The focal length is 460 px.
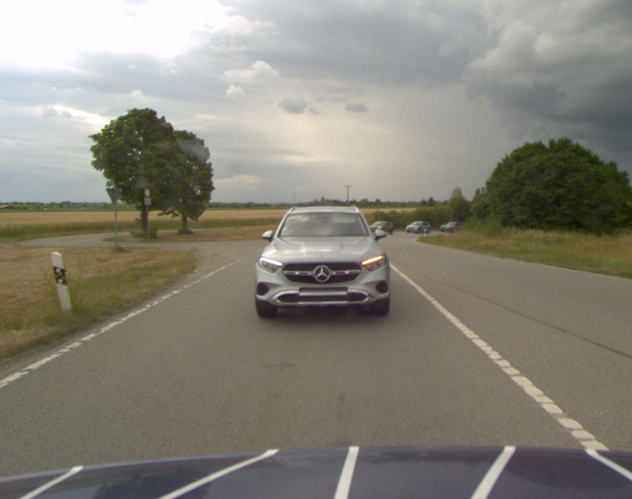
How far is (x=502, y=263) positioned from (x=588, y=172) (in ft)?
67.6

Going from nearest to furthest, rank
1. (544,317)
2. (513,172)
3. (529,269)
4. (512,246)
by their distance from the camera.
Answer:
(544,317) < (529,269) < (512,246) < (513,172)

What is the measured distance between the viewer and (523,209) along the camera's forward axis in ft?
102

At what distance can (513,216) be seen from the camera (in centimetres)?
3190

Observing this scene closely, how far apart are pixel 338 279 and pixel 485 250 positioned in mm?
18022

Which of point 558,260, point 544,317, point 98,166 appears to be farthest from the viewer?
point 98,166

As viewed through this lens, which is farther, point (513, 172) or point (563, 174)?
point (513, 172)

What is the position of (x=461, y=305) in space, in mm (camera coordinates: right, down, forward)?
(2573, 967, 7936)

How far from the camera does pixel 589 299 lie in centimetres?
836

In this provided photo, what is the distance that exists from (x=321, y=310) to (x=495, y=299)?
4.16 m

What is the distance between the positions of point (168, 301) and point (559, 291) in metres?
7.77

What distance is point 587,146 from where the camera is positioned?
38070mm

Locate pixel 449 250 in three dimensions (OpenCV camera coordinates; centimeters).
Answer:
(654, 4, 2189)

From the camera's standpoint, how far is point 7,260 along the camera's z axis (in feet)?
61.0

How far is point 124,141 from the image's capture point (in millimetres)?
28080

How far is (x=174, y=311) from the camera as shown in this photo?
8.13m

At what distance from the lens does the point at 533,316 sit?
6983 mm

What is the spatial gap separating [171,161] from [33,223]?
588 inches

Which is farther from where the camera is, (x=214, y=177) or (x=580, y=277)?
(x=214, y=177)

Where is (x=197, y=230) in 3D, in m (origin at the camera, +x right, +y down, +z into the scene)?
(-10.20, -1.77, 41.73)

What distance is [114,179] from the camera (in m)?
28.5

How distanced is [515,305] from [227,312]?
494 centimetres

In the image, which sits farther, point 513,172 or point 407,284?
point 513,172
